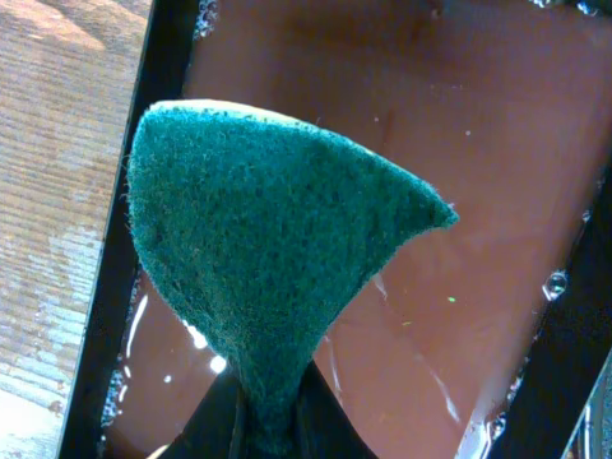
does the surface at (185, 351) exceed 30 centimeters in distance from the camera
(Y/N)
N
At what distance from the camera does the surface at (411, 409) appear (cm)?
19.5 centimeters
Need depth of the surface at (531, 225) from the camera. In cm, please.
18.1 centimeters
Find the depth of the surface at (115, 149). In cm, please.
18.0 centimeters
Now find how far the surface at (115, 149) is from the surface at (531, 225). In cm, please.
18.3 centimeters
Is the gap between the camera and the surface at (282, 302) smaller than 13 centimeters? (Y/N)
Y
